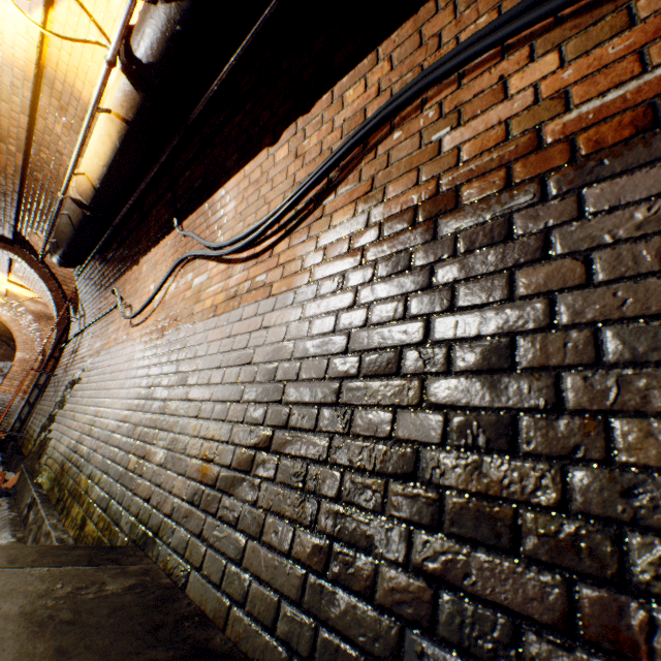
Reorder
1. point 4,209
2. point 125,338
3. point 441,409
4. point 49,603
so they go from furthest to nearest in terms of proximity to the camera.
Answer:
point 4,209
point 125,338
point 49,603
point 441,409

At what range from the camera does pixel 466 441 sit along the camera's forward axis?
30.5 inches

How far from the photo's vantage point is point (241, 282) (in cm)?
207

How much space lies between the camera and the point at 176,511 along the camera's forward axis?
1.54 meters

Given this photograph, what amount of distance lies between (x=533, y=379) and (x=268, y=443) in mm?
941

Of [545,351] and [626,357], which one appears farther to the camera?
[545,351]

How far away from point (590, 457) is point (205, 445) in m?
1.51

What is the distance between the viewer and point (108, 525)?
6.63ft

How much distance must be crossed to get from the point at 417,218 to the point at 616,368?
0.76 metres

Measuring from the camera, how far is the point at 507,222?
926 mm

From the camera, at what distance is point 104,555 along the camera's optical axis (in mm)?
1456

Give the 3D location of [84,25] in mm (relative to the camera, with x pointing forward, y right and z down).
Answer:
(3059, -2280, -2824)

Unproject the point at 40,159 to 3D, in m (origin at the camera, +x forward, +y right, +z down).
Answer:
(4.89, -4.28, -2.53)

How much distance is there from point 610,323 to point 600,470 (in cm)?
29

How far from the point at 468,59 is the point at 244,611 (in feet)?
6.62

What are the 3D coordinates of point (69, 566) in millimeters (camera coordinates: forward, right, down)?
(1276, -1007, 911)

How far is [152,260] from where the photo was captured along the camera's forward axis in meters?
3.92

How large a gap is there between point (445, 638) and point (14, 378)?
16055 mm

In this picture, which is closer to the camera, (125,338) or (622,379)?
(622,379)

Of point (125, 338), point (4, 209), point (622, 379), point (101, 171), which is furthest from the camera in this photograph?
point (4, 209)

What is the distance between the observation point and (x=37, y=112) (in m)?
4.14

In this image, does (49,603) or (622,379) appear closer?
(622,379)

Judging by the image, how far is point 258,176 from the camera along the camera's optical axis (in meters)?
2.35
